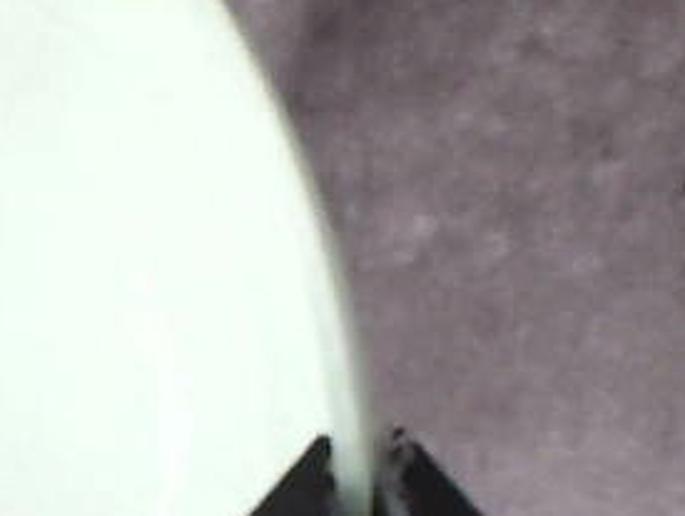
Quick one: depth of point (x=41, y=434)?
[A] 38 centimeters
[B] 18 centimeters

B

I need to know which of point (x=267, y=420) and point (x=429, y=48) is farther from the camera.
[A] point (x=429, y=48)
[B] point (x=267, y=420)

A

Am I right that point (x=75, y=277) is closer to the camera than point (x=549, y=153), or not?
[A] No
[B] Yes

B

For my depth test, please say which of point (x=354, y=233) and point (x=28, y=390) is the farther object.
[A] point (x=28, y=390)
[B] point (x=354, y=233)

B

